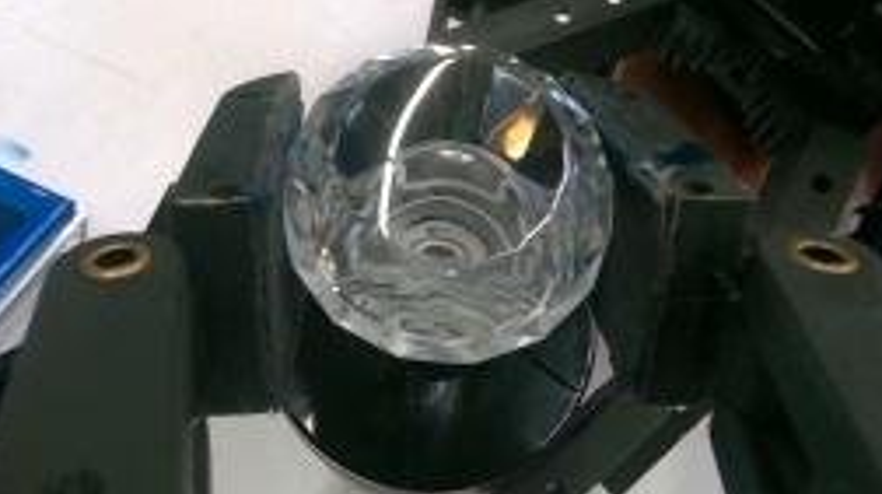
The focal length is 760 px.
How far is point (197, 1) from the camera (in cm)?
27.9
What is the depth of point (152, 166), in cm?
22.2
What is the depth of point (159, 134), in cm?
23.1
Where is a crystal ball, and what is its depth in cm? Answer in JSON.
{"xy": [446, 176], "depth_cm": 9.3}
